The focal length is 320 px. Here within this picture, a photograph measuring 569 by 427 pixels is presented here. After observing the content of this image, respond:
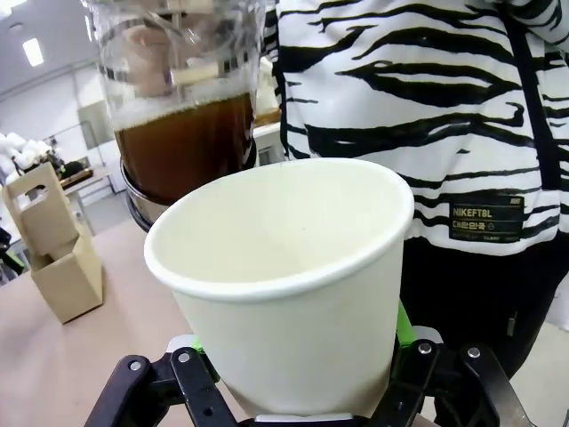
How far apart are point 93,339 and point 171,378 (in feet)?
1.166

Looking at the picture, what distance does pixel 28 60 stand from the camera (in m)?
3.246

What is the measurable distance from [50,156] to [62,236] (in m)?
1.820

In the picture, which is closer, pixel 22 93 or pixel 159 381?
pixel 159 381

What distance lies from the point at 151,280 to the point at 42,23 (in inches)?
156.83

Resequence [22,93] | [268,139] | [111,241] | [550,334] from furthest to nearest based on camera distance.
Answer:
[22,93] → [268,139] → [550,334] → [111,241]

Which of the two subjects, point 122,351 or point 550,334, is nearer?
point 122,351

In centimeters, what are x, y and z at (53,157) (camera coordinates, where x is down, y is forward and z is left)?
(-43.0, 177.9, 157.3)

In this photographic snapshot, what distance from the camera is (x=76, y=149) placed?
204.27 inches

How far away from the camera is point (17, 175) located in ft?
6.280

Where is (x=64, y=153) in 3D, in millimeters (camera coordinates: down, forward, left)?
(-1263, 5041, 4171)

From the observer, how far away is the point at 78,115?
16.624 ft

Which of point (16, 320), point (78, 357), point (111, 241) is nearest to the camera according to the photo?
point (78, 357)

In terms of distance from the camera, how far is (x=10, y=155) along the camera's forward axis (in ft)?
5.368

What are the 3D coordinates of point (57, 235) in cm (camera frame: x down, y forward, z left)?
(2.5, 44.2, 37.6)

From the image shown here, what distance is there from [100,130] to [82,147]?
1.627 ft

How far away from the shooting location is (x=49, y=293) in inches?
14.74

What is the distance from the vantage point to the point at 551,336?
0.977m

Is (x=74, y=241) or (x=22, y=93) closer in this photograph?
(x=74, y=241)

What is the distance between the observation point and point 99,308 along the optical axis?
418 mm

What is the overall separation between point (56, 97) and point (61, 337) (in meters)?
6.387

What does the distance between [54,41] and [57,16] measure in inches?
36.83

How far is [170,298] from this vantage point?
1.333ft
